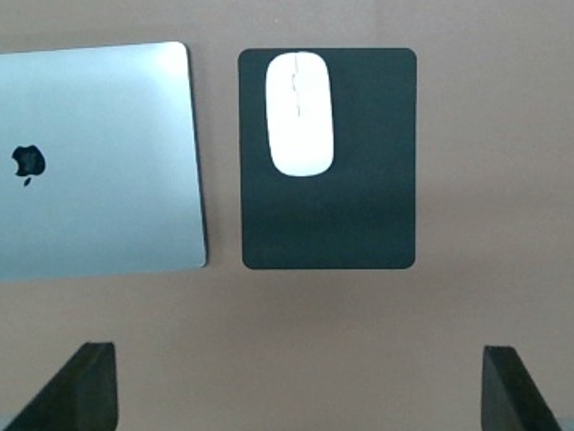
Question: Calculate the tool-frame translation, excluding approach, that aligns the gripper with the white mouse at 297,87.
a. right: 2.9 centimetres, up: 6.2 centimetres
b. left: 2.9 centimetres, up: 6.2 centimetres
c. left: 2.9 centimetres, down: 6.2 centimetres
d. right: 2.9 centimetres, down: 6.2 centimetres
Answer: b. left: 2.9 centimetres, up: 6.2 centimetres

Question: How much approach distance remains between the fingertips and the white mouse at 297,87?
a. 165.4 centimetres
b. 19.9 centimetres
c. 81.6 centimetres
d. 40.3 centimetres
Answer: d. 40.3 centimetres

